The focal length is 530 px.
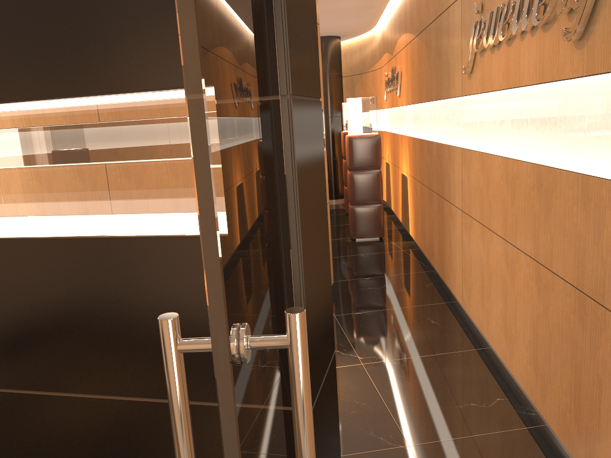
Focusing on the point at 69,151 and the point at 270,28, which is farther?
the point at 69,151

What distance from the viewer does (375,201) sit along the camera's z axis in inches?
293

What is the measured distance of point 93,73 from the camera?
145 centimetres

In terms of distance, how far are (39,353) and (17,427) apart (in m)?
0.30

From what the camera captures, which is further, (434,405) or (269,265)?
(434,405)

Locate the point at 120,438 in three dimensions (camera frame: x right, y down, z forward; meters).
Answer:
(-0.59, 0.67, 1.69)

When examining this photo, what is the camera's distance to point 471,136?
3974 mm

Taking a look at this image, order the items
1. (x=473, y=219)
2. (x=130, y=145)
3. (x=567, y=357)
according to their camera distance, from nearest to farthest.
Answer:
(x=130, y=145), (x=567, y=357), (x=473, y=219)

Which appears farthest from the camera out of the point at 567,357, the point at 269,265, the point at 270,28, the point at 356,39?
the point at 356,39

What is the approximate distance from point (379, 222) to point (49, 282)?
20.2 feet

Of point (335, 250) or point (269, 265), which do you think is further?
point (335, 250)

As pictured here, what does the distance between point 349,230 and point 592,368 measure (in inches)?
216

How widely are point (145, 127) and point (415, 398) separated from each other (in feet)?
8.38

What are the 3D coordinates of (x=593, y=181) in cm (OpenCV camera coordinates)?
(118, -19, 216)

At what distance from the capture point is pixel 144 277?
1548 mm

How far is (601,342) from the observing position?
2.18 metres

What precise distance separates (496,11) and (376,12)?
18.2ft

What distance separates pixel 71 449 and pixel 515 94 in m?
2.78

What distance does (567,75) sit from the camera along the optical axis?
92.3 inches

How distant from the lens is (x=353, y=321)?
4.63m

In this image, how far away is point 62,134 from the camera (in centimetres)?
151

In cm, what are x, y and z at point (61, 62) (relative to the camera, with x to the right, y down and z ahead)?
(-68, -46, 146)

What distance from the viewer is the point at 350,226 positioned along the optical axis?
298 inches
